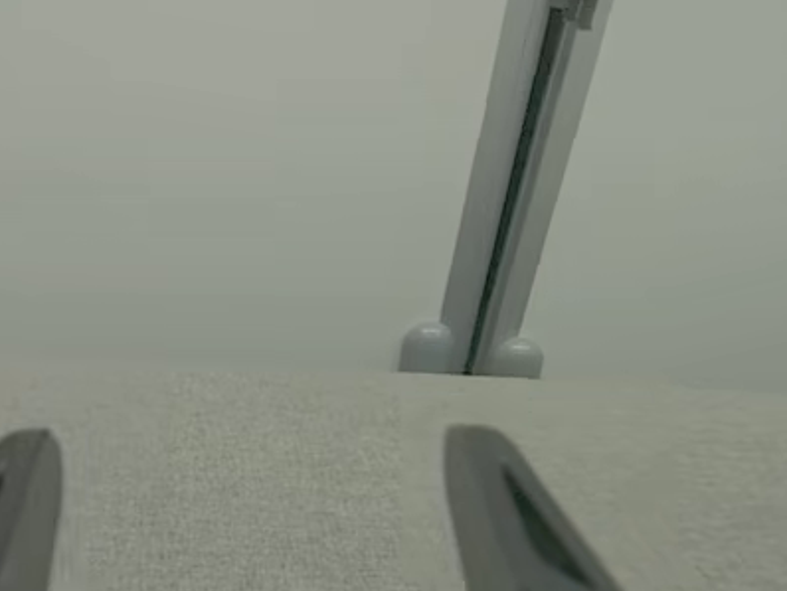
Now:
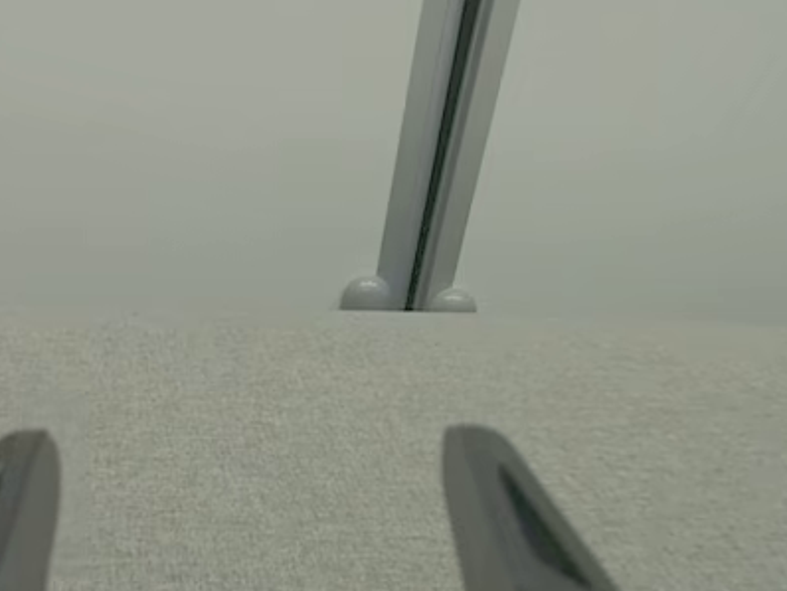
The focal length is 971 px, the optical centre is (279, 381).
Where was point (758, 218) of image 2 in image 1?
out of view
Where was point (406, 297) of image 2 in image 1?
[468, 348]
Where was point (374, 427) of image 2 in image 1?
[448, 521]
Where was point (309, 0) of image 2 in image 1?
[380, 40]
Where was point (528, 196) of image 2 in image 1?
[602, 245]
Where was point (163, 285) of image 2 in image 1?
[218, 326]
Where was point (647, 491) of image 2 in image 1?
out of view
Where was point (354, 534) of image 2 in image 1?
out of view
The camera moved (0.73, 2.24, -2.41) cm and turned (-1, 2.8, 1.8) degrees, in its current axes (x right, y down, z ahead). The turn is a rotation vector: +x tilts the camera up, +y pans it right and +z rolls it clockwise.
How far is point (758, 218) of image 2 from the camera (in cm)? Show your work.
Same point in image 1: out of view, so can't triangulate
Depth by eye: about 78.4 cm
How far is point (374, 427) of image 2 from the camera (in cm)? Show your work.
Same point in image 1: (448, 521)
Lens distortion: small
Without the rotation = (448, 521) rotated by (1, -2.8, -1.8) degrees = (403, 498)
Shift in y = 498 - 427 = 71 px
Pixels from centre = 498 - 381 = 117 px
Depth = (focal length * move down - pixels from centre * move ahead) / shift = (971 * 2.24 - 117 * (-2.41)) / 71 = (2175.04 - (-281.97)) / 71 = 2457.01 / 71 = 34.6 cm
